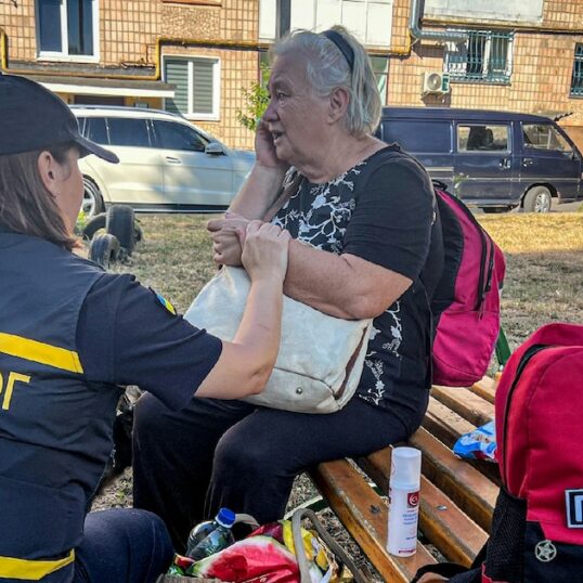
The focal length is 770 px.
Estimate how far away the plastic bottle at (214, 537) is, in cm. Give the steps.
Edge pixels: (185, 553), (236, 519)
Physical size ≈ 15.2 cm
Size in the image = √((236 - 185)² + (553 - 519)²) = 61 px
Distance from the camera = focal length × physical size / size in the image = 770 × 15.2 / 61 = 191.9 cm
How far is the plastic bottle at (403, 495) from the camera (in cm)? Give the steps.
Edge pixels: (406, 446), (400, 557)
Physical size ≈ 25.5 cm
Size in the image = √((406 - 400)² + (557 - 446)²) = 111 px
Distance from the camera = focal length × physical size / size in the image = 770 × 25.5 / 111 = 176.9 cm
